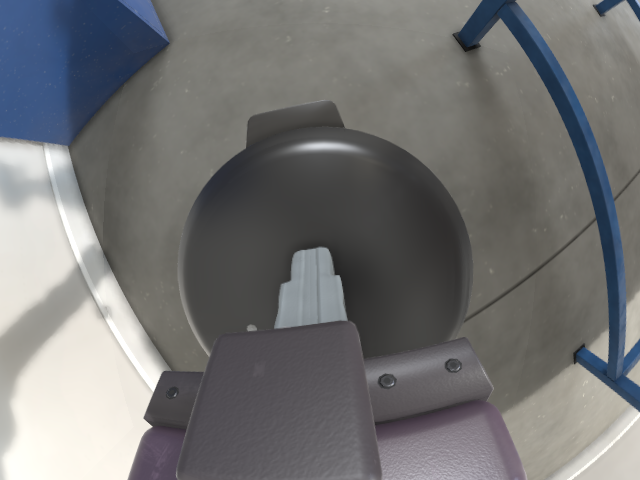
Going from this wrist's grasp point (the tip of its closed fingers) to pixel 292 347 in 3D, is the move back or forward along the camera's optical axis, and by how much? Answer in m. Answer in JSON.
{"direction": "back", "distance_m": 0.108}

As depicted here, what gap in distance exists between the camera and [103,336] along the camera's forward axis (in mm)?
501

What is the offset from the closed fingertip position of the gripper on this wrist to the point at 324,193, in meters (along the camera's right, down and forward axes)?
(0.006, -0.047, 0.017)

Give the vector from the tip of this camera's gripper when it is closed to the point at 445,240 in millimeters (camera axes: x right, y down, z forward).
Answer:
(91, -17, 22)

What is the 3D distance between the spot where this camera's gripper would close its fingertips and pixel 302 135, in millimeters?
97

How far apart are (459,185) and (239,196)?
1.646 feet

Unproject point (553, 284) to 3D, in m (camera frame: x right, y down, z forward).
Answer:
(0.616, 0.117, 0.539)

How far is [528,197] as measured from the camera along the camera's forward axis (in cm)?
51.8

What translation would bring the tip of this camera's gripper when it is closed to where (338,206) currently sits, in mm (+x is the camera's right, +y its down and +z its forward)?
(15, -38, 16)

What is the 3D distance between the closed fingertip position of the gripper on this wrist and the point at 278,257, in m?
0.031

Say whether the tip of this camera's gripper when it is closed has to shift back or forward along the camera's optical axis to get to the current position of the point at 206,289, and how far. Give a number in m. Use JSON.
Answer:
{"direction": "forward", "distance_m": 0.035}

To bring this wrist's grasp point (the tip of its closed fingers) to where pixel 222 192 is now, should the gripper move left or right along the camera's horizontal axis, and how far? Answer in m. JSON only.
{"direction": "left", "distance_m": 0.067}

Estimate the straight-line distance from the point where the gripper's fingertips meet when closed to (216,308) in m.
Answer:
0.089

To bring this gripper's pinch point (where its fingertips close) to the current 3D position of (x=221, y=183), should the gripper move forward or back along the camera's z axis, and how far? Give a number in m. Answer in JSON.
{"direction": "forward", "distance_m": 0.032}

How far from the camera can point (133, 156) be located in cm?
56.9

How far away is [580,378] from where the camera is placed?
22.34 inches

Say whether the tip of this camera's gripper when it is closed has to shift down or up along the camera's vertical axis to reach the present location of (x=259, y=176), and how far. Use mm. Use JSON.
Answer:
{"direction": "up", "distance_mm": 60}

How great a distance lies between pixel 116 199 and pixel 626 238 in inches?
60.84

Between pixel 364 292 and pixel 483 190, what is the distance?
0.503 meters

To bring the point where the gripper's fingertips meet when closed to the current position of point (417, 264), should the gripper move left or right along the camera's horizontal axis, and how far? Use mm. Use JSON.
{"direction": "right", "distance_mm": 68}
